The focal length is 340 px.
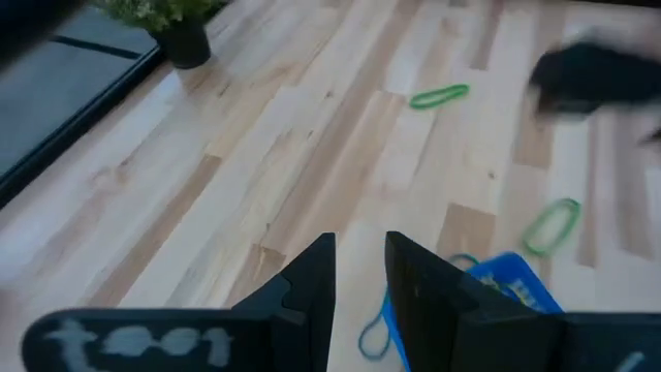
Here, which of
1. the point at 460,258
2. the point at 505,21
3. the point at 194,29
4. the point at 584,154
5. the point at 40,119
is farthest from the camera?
the point at 40,119

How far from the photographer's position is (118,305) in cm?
31.7

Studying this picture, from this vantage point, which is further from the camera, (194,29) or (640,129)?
(194,29)

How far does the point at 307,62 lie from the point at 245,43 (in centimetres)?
12.7

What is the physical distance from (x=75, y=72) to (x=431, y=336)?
2.758 meters

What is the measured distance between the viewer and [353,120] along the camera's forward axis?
430mm

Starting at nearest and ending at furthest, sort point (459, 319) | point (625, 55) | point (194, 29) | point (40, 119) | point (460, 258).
point (459, 319) < point (625, 55) < point (460, 258) < point (194, 29) < point (40, 119)

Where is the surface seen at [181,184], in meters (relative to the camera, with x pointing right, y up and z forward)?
(-0.180, 0.006, 0.396)

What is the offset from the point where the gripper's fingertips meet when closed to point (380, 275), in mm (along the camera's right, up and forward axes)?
(34, -61, 201)

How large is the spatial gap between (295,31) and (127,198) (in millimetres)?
375

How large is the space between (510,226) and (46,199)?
0.526 meters

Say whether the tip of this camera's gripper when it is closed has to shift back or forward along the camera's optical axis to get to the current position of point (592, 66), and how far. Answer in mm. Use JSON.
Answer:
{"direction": "forward", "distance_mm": 37}

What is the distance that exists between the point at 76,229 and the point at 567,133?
22.50 inches

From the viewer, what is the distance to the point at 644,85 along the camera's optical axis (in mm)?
141

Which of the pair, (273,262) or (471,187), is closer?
(273,262)

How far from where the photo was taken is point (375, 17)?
0.571 m

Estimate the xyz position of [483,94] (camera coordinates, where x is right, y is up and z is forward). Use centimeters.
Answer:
(19.8, 12.5, 43.6)

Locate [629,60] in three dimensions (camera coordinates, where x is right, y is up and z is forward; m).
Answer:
(0.128, 0.056, 0.143)

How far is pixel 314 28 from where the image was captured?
56.6cm

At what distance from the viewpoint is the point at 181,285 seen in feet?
1.058

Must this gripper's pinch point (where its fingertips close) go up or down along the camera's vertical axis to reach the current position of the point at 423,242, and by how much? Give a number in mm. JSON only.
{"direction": "down", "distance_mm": 32}

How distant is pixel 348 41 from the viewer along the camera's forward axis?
0.534 meters

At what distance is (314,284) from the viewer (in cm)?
6.9

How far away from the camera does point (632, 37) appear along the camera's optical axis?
0.477 meters

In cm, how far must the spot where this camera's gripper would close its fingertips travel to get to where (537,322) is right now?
7.1

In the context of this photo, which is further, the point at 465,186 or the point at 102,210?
the point at 102,210

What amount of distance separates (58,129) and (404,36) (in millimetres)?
518
